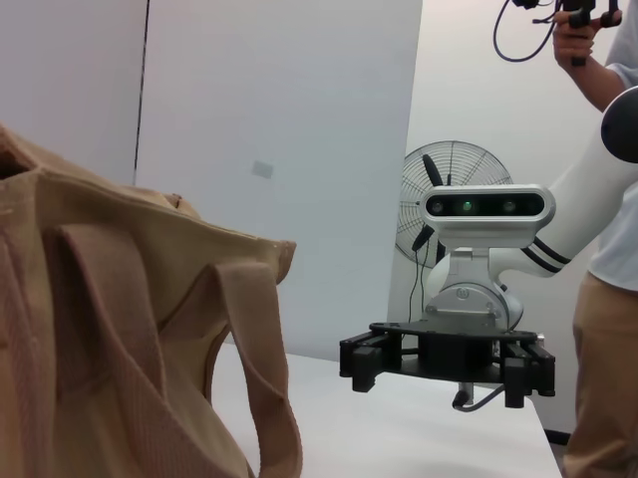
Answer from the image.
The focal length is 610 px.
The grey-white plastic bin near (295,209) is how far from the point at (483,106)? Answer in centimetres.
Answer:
Not in view.
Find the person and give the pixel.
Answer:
(608,299)
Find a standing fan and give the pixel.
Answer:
(432,170)
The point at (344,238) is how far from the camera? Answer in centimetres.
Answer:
86.0 cm.
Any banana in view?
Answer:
No.
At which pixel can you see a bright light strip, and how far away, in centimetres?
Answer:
Not in frame.
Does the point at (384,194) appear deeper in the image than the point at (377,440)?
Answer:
Yes.
